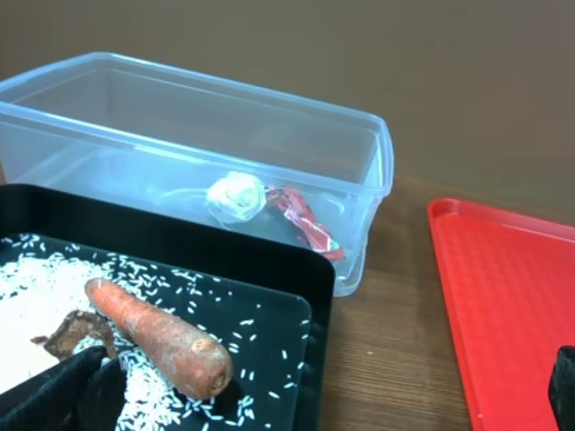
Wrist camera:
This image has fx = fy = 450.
[request] From the viewpoint of this shot, is point (295, 122) under 90 cm away?
[reply] yes
[request] depth from camera for point (185, 47)
Use centimetres. No need to be exact.
[reply] 56
[request] What's the depth to point (21, 15) (centimetres)? No need to be exact.
[reply] 57
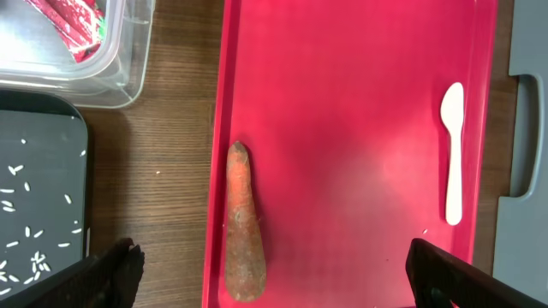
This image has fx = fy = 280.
[request] From the viewpoint of this shot, is point (363, 39) under 50 cm away?
[reply] yes
[request] depth from camera for point (275, 211)
Use centimetres. No need to be exact.
[reply] 26
[request] What's the depth to point (175, 43) (centimetres)? No need to be exact.
[reply] 23
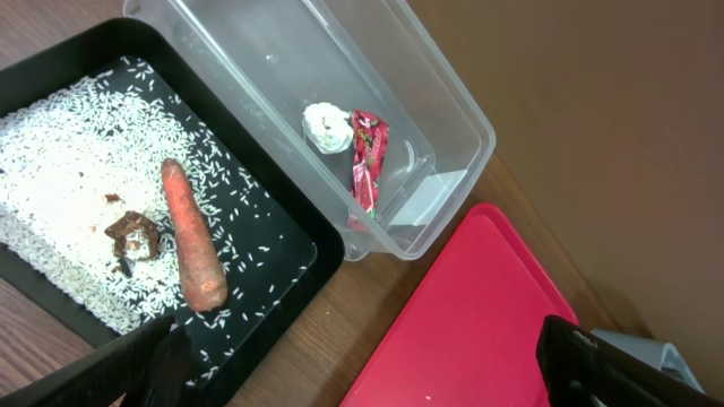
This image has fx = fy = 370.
[request] From the viewpoint of this shot, is point (236, 339) under 80 cm away?
[reply] yes
[request] depth from camera for point (445, 91)
Use centimetres. No need to be exact.
[reply] 37
[request] What's the depth to point (76, 123) (centimetres)? No need to be exact.
[reply] 29
